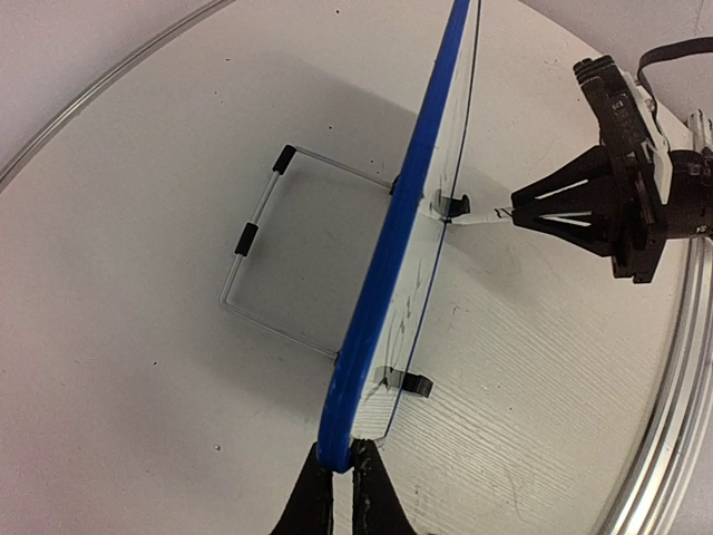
farther one between point (x=552, y=259) and point (x=410, y=461)	Point (x=552, y=259)
point (x=74, y=417) depth (from camera)	24 centimetres
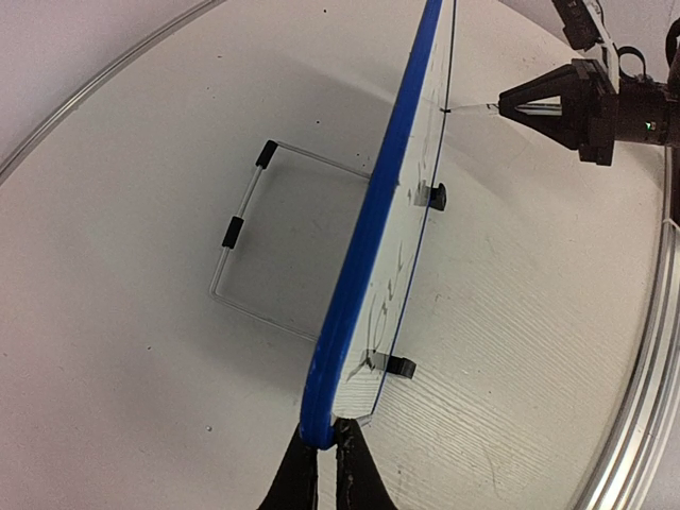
farther one between point (x=531, y=271) and point (x=537, y=456)	Point (x=531, y=271)
point (x=563, y=117) depth (from camera)	25 centimetres
